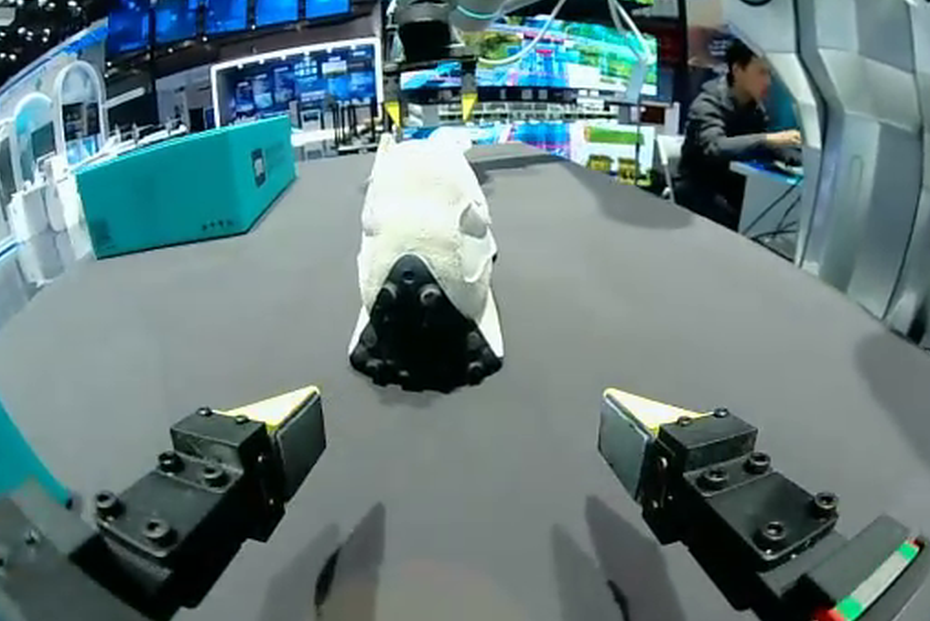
> How wide is the white shoe, so I know how far to open the claw? Roughly is fine.
about 0.07 m
> What is the longest measurement of the white shoe? Roughly is fine.
about 0.13 m
> Find the distance between the white shoe and the camera. Roughly is fine.
about 0.18 m
